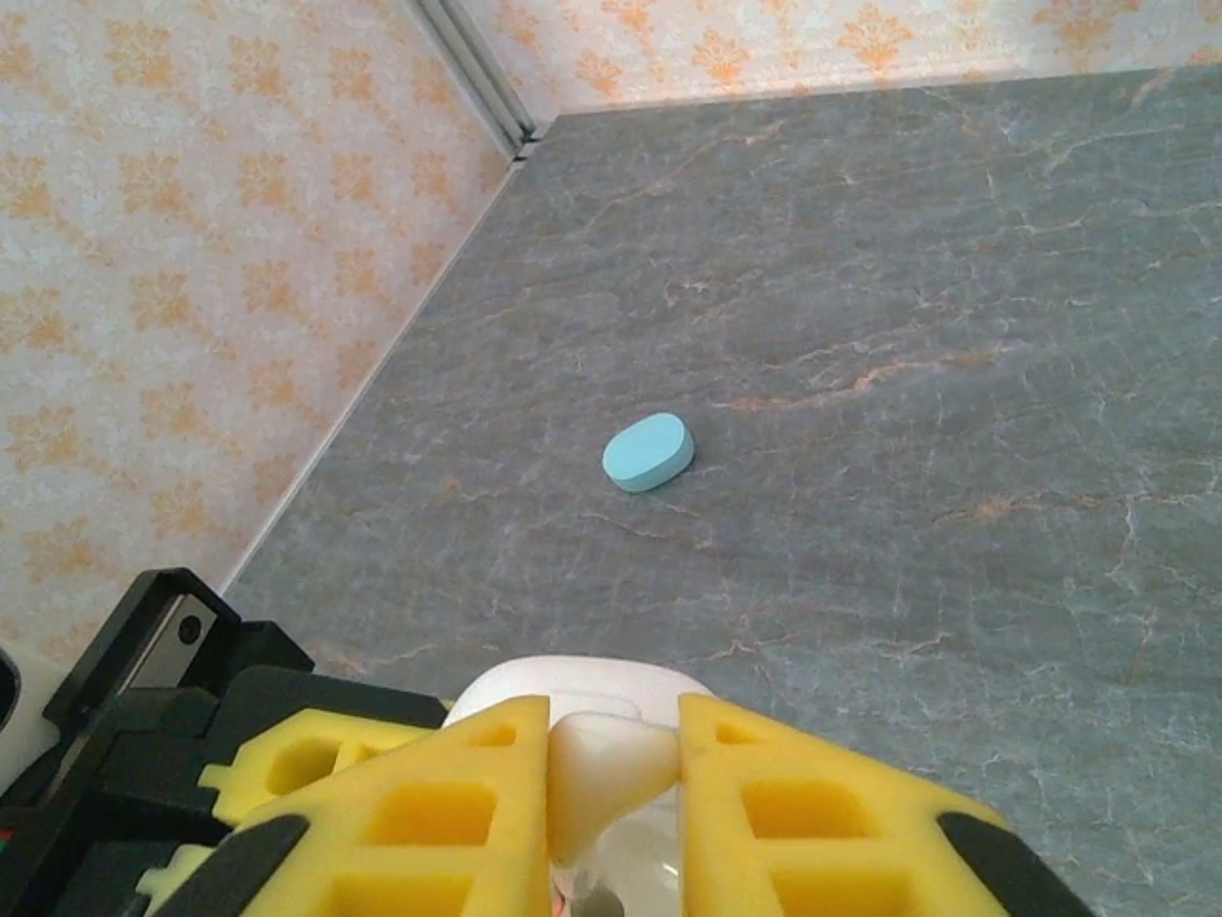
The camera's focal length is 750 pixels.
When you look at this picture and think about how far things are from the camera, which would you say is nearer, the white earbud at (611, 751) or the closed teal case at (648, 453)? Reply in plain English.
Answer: Out of the white earbud at (611, 751) and the closed teal case at (648, 453), closest to the camera is the white earbud.
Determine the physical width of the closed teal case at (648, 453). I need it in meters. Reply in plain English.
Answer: The breadth of the closed teal case at (648, 453) is about 0.043 m.
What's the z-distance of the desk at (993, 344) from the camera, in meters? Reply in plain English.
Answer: The desk at (993, 344) appears at a camera distance of 0.437 m.
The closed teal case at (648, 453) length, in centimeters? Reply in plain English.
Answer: From one end to the other, the closed teal case at (648, 453) is roughly 6.2 cm.
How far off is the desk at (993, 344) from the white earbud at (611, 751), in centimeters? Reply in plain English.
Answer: The distance separating the white earbud at (611, 751) and the desk at (993, 344) is roughly 42.8 cm.
